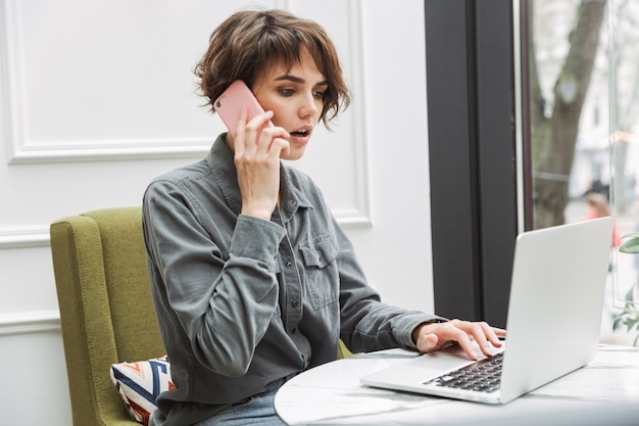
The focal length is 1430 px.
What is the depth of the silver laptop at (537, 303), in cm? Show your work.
Edge pixels: (413, 392), (608, 216)
True span: about 39.2 cm
Span in the image = sqrt((608 - 413)^2 + (392 - 216)^2) = 263 px
Distance from the camera = focal length * true span / span in the image = 1430 * 39.2 / 263 = 213.1 cm
